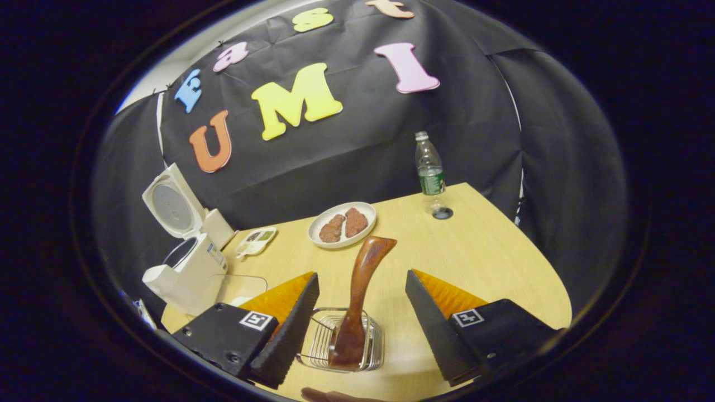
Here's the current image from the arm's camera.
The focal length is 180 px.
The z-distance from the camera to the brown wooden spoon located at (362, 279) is 15.5 cm.
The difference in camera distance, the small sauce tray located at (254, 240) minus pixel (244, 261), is 8.7 cm.
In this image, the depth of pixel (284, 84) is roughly 55.1 cm.
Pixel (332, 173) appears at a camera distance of 69.6 cm.
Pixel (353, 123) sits 61.3 cm from the camera.
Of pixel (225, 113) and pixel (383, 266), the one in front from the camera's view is pixel (383, 266).
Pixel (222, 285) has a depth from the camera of 38.3 cm.
